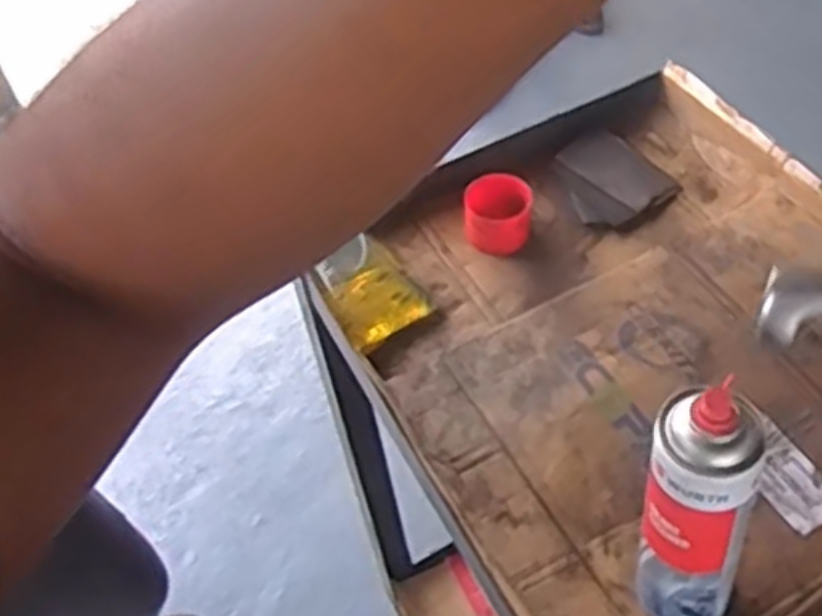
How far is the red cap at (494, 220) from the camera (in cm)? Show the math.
Endpoints: (498, 172), (498, 257)
True size: about 8.4 cm
Apparent size = 257 - 172 = 85 px
Focal length: about 970 px
Distance from the camera = focal length * true size / apparent size = 970 * 8.4 / 85 = 95.9 cm
